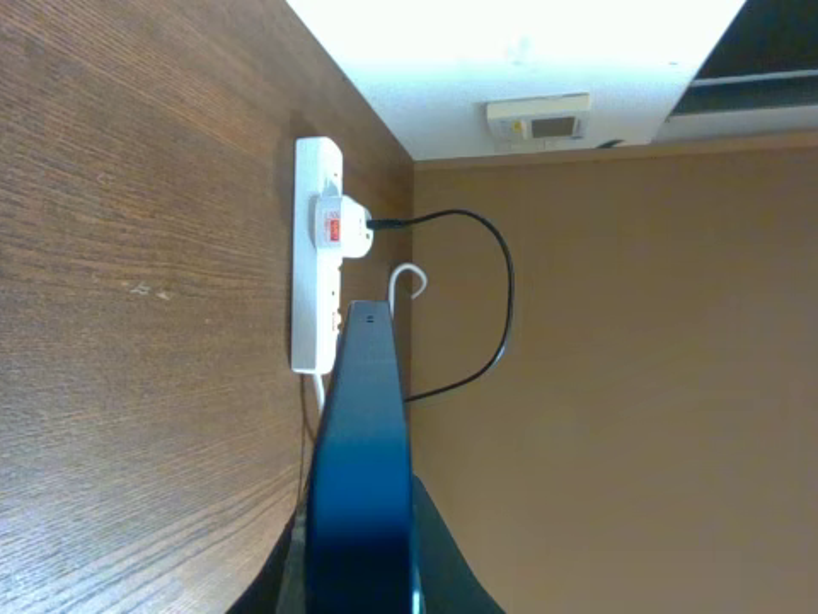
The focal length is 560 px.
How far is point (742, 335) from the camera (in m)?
0.776
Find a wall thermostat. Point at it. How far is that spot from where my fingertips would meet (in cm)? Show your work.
Where the fingertips would meet: pixel (367, 503), depth: about 9.5 cm
Wall thermostat: pixel (532, 121), depth: about 69.3 cm
Forward = object depth - fingertip depth = 69.3 - 9.5 = 59.8 cm
Right of the fingertips: about 20.1 cm
Down from the fingertips: about -26.7 cm
Distance = sqrt(forward^2 + right^2 + down^2) = sqrt(59.8^2 + 20.1^2 + (-26.7)^2) = 68.5 cm
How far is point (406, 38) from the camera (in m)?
0.520
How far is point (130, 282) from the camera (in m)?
0.287
